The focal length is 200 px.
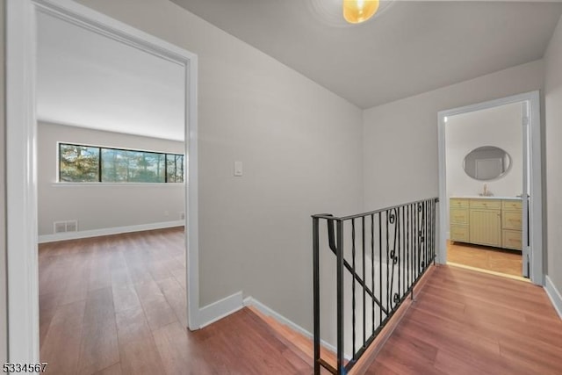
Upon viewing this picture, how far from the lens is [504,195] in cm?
364

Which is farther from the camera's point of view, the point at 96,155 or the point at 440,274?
the point at 96,155

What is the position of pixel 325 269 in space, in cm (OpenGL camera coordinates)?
(59, -108, -271)

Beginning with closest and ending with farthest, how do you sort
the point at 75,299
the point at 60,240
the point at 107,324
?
the point at 107,324, the point at 75,299, the point at 60,240

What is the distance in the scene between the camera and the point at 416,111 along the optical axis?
2.89m

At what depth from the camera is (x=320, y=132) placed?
2.59 meters

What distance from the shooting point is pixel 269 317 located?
1.67 metres

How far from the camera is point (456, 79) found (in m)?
2.43

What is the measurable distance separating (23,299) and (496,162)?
5857 mm

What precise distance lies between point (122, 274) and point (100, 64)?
2.33 metres

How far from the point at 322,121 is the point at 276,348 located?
2.37 meters

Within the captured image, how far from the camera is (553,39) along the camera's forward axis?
1688 mm

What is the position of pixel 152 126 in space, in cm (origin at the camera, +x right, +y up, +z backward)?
(-269, 129, -427)

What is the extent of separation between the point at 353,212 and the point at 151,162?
16.8 ft

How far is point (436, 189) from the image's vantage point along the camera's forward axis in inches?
106

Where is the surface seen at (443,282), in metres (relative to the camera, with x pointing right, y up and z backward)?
(1.74, -1.02, -2.19)

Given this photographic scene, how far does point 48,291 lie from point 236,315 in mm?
1951

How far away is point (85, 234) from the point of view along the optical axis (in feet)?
13.9

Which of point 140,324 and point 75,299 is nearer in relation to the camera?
point 140,324

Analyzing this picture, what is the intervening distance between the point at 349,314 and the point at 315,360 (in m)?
2.36

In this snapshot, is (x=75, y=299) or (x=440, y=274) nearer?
(x=75, y=299)

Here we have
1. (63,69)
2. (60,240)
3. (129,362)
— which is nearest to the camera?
(129,362)

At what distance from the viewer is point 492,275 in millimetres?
2338
